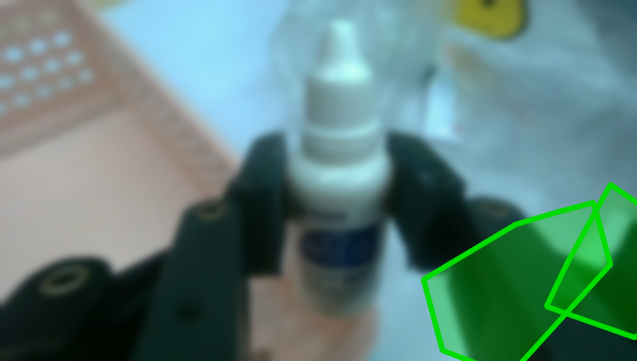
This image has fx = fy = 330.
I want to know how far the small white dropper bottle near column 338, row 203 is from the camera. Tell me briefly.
Approximately 4 inches.
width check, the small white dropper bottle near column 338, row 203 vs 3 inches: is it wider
no
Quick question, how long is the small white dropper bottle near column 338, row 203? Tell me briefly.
Looks like 4 inches.
